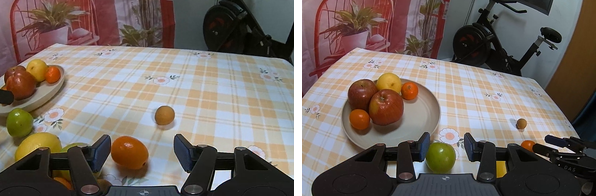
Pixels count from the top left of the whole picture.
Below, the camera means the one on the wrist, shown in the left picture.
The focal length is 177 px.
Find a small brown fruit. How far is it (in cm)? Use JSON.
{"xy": [164, 115], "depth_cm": 23.1}
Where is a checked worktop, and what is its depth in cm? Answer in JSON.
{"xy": [221, 96], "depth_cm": 28.1}
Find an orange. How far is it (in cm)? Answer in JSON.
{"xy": [129, 152], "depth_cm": 16.4}
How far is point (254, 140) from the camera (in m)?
0.195
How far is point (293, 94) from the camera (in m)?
0.260
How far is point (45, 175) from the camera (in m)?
0.059
